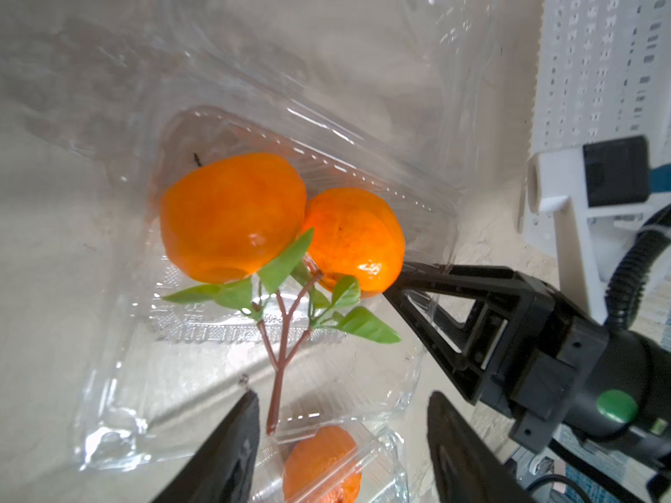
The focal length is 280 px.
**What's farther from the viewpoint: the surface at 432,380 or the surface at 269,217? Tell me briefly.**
Looks like the surface at 432,380.

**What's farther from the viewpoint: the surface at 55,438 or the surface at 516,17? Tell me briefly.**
Looks like the surface at 516,17.

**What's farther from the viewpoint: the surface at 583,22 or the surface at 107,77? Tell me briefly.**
Looks like the surface at 583,22.

